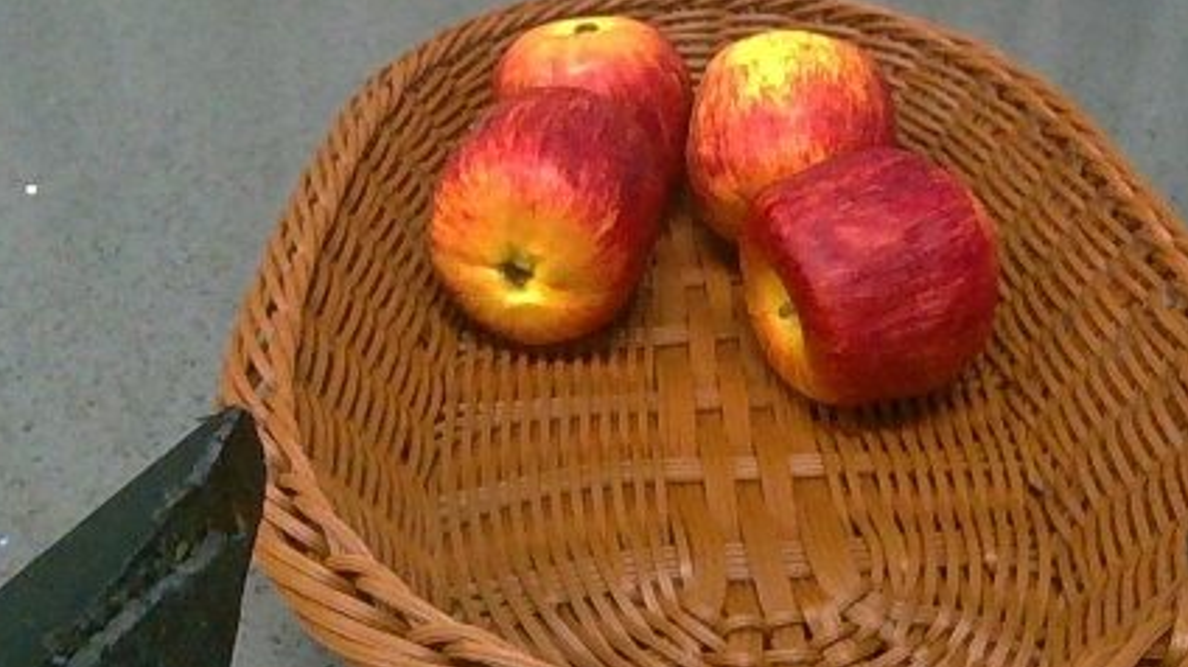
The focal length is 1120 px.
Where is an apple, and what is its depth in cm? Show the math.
Pixel: (867, 250)
Edges: (743, 296), (995, 256)
Size in pixels = sqrt((995 - 743)**2 + (296 - 256)**2) = 255 px
Physical size ~ 7.0 cm
Distance = focal length * physical size / size in pixels = 1120 * 7.0 / 255 = 30.7 cm
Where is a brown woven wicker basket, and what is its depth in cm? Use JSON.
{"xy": [735, 609], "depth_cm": 25.7}
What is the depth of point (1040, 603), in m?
0.254
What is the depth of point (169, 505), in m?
0.083
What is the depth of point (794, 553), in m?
0.272
